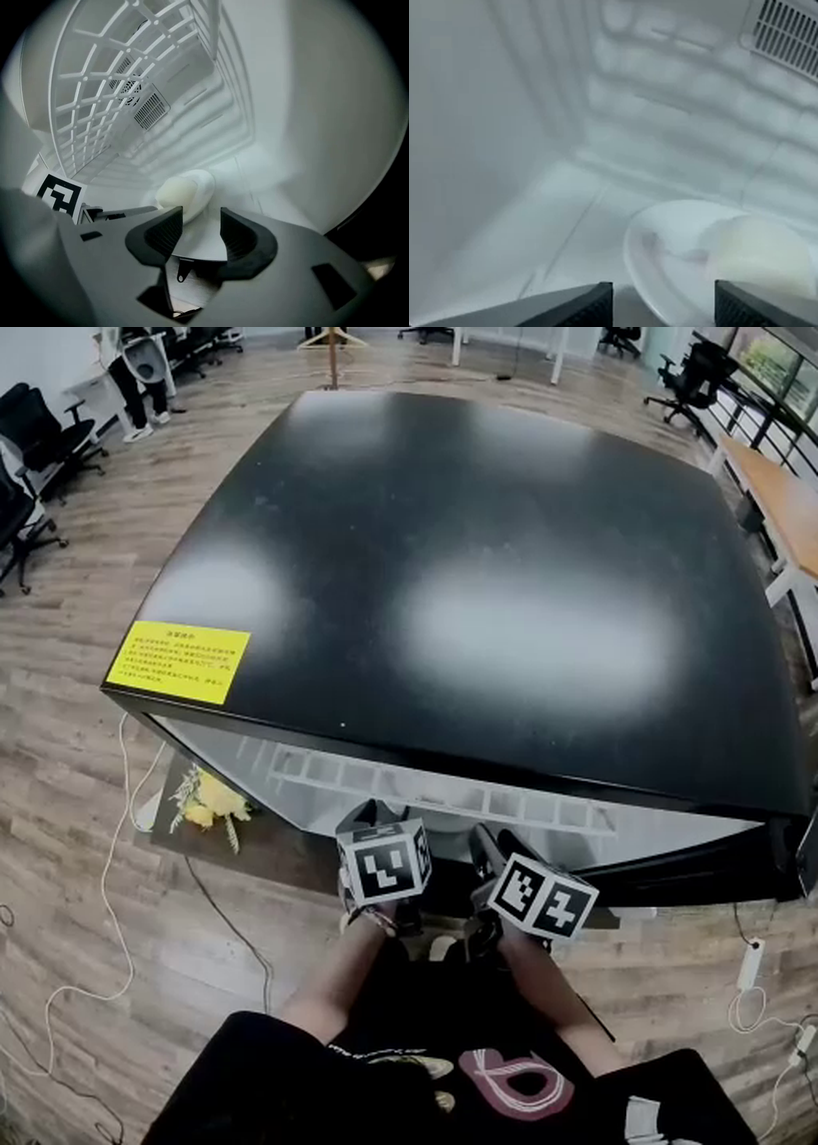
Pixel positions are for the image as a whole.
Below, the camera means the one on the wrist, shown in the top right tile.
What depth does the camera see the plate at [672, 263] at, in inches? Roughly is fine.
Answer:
5 in.
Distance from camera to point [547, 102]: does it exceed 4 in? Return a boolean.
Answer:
True
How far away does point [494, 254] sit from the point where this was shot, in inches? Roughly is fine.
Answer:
5 in.
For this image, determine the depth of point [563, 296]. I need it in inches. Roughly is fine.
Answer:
3 in.
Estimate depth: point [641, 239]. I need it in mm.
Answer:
126 mm.
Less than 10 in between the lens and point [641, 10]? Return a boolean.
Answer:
True
